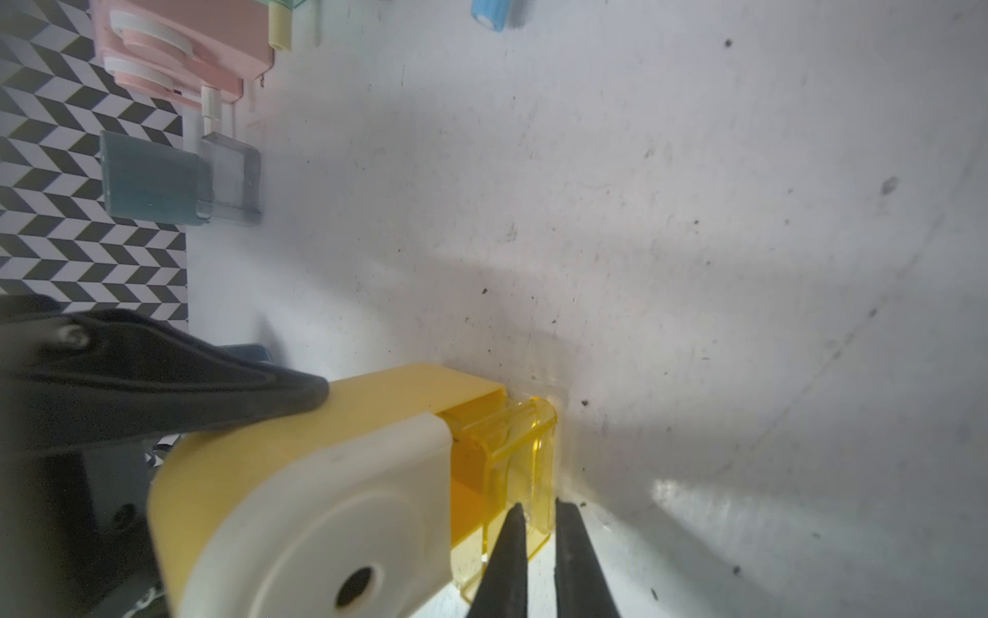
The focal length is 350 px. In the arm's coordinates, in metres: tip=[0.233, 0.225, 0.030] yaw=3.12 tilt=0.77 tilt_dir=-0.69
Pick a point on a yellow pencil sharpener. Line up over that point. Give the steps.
Yellow pencil sharpener: pixel (298, 470)
Spot straight below the gripper: (559, 488)
Offset right in the picture ≈ -0.030 m
Offset up in the picture ≈ 0.019 m
Picture right, in the arm's axes = (cos(yaw), sin(yaw)) = (cos(3.12), sin(3.12)) = (-1.000, 0.022)
Picture up, in the arm's axes = (-sin(yaw), cos(yaw)) = (-0.022, -1.000)
Move = offset right * picture right + offset up * picture up = -0.030 * (-1.000, 0.022) + 0.019 * (-0.022, -1.000) = (0.030, -0.020) m
Goal = tip + move = (0.233, 0.225) + (0.030, -0.020) = (0.263, 0.205) m
Length of the move = sqrt(0.030^2 + (-0.020)^2) = 0.036 m
Lined up to begin with (within 0.02 m)? 0.036 >= 0.02, so no
